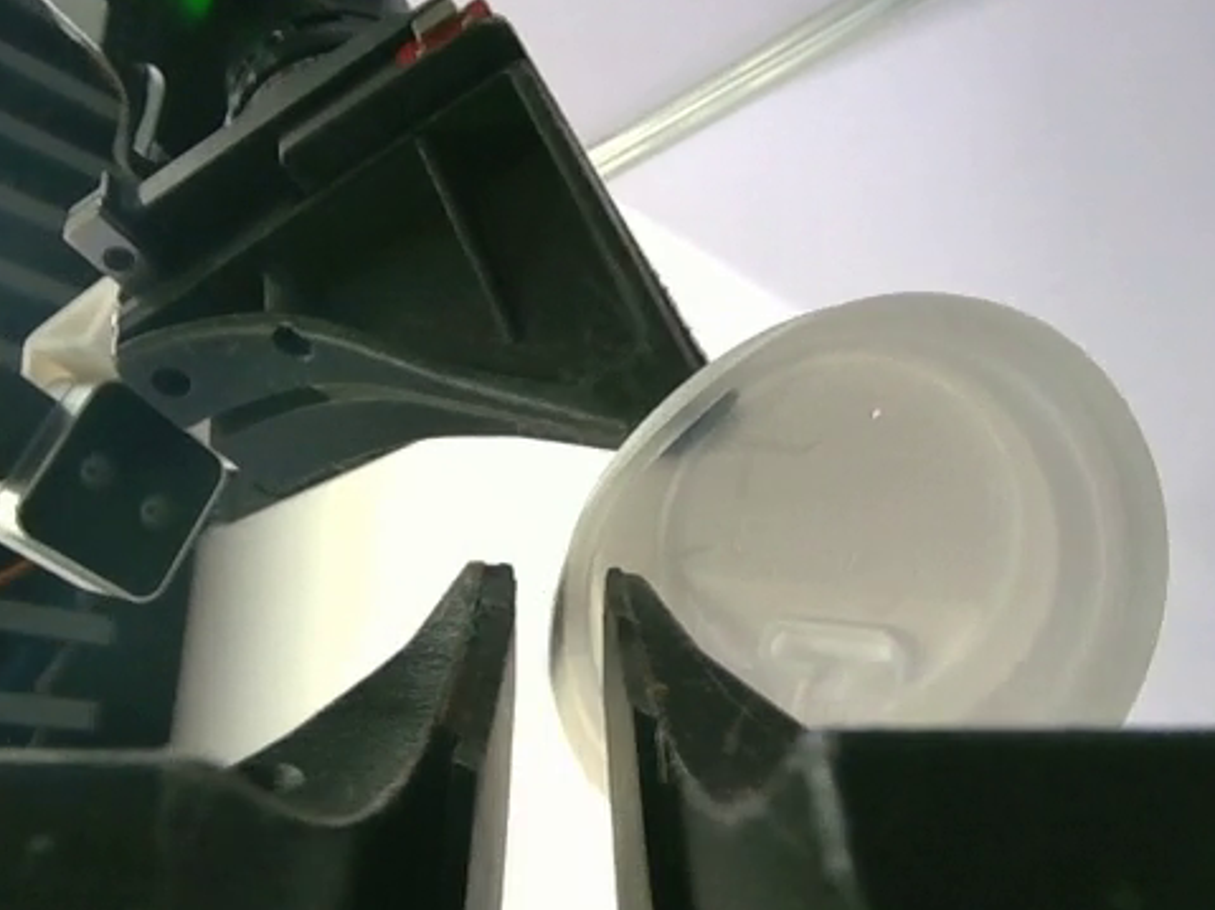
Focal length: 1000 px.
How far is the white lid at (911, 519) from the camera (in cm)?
15.8
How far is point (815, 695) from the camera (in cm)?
16.9
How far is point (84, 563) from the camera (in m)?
0.232
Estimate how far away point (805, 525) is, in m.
0.166
